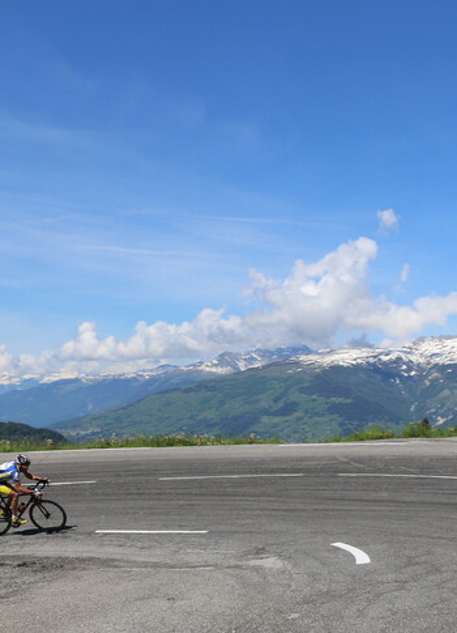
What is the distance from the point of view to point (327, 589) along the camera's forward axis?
7.51m

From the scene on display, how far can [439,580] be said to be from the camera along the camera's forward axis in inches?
305

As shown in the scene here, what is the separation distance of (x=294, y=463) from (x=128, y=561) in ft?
38.7

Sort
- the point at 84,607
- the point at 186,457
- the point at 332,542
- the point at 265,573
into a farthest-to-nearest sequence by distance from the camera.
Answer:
the point at 186,457 → the point at 332,542 → the point at 265,573 → the point at 84,607

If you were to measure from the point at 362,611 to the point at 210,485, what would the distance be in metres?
11.3

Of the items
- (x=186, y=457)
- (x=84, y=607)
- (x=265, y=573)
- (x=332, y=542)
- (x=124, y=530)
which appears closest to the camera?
(x=84, y=607)

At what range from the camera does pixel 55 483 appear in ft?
62.6

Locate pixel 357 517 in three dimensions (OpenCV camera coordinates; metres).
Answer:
(2.61, 4.10, 12.78)

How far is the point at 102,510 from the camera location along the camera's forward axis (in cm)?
1489

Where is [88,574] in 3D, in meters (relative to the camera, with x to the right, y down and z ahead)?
(-1.97, 3.64, 8.87)

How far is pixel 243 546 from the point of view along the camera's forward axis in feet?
34.8

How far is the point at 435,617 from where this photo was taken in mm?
6137

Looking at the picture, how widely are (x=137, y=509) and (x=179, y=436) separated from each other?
14.2 m

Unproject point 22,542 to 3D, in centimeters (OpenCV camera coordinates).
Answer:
(-405, 446, 1252)

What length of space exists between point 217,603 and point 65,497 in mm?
10879

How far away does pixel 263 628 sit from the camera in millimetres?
6006

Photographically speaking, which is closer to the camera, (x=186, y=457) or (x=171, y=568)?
(x=171, y=568)

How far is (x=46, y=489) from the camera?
709 inches

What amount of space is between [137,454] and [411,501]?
42.4 ft

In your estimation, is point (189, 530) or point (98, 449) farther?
point (98, 449)

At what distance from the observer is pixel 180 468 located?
20676 mm

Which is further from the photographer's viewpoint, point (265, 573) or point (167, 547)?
point (167, 547)

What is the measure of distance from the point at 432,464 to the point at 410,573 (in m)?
12.1
